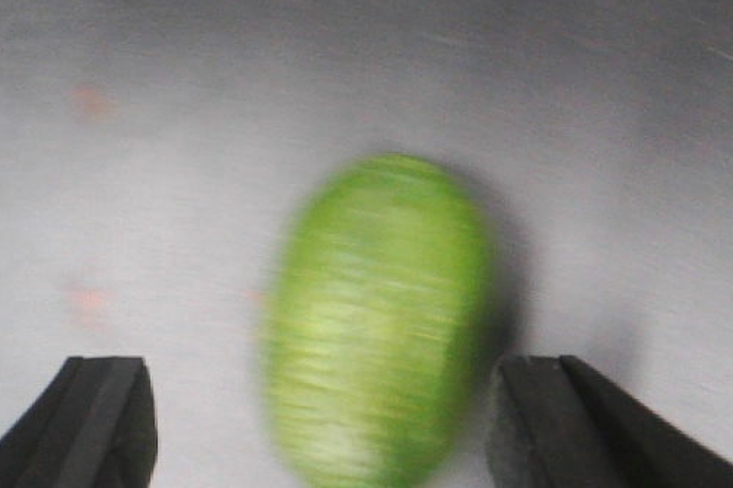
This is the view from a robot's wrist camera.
[INFO] range to the green fruit from gripper tips: 3 centimetres.
